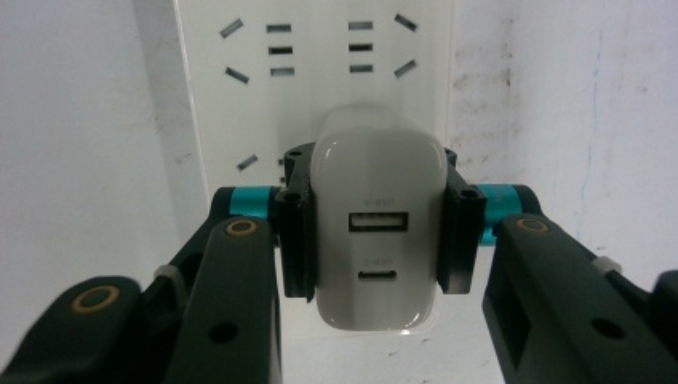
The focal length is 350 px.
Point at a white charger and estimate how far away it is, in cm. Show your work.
Location: (379, 160)
Opposite edges: (317, 217), (440, 217)
Size in the image = 440 - 317 = 123 px
Physical size ≈ 2.8 cm
Depth = focal length · physical size / size in the image = 350 · 2.8 / 123 = 8.0 cm
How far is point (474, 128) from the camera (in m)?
0.149
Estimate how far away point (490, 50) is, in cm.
14.0
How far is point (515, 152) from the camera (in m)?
0.153
